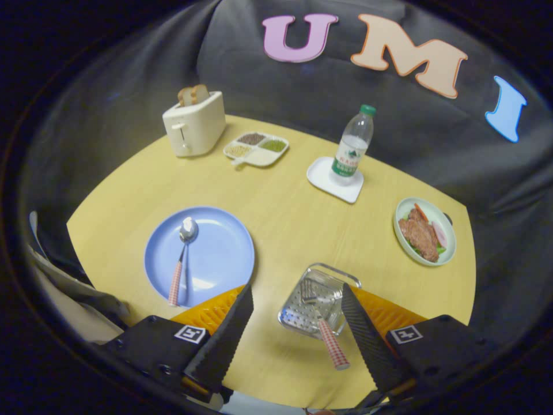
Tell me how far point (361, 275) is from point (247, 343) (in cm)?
24.5

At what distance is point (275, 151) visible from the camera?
49.8 centimetres

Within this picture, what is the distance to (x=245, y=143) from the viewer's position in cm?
51.9

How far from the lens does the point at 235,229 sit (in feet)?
1.129

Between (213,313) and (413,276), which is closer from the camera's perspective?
(213,313)

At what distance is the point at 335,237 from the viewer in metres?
0.349

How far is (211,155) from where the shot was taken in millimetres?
510

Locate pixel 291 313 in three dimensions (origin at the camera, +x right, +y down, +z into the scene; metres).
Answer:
(0.017, 0.189, 0.251)

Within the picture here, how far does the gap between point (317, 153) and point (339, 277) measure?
398 mm

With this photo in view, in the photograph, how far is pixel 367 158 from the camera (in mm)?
526

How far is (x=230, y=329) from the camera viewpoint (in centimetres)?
8.4

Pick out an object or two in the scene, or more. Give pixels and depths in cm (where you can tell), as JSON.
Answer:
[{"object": "blue plate", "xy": [200, 256], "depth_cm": 31.6}, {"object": "wire cutlery holder", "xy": [322, 300]}, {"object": "yellow counter", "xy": [288, 219], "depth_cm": 37.6}, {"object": "fork", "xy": [325, 323]}]

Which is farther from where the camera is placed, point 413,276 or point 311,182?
point 311,182

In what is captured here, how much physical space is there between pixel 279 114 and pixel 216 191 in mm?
453

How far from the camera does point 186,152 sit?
1.582ft

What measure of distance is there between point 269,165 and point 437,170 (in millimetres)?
557

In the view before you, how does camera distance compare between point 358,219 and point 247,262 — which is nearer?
point 247,262

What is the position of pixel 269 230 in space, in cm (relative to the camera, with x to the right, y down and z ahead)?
(-1.4, 5.0, 36.0)
